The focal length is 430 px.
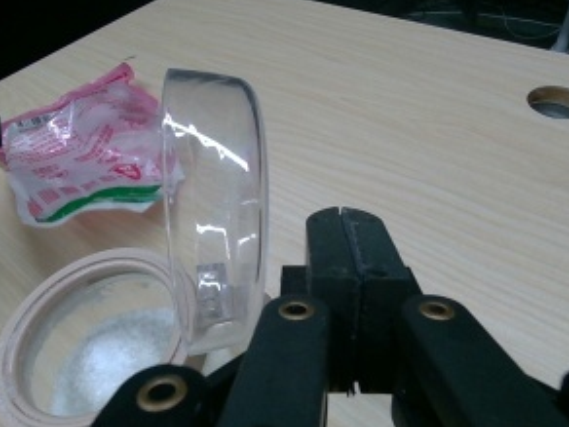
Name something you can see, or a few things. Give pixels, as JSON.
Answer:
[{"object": "lid", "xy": [215, 199]}]

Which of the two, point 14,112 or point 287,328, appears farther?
point 14,112

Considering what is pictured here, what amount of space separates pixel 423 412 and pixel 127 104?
0.369 meters

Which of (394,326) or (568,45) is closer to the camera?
(394,326)

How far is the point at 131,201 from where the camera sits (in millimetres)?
289

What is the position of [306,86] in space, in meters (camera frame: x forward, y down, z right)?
(0.421, -0.126, 0.023)

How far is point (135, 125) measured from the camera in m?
0.355

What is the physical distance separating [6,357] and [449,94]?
0.375 meters

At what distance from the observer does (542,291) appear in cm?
24.3

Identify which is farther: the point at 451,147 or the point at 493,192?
the point at 451,147

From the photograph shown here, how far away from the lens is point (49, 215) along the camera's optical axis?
0.904 ft

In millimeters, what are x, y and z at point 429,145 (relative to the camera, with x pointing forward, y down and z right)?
(340, -56, 118)

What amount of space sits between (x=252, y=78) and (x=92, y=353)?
33.3 centimetres

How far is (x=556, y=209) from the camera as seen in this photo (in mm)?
281

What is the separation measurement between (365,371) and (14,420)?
0.131 meters

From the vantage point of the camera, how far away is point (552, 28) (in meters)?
1.559

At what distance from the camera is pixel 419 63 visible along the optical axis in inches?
16.66

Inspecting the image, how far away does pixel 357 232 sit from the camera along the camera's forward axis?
0.318 ft
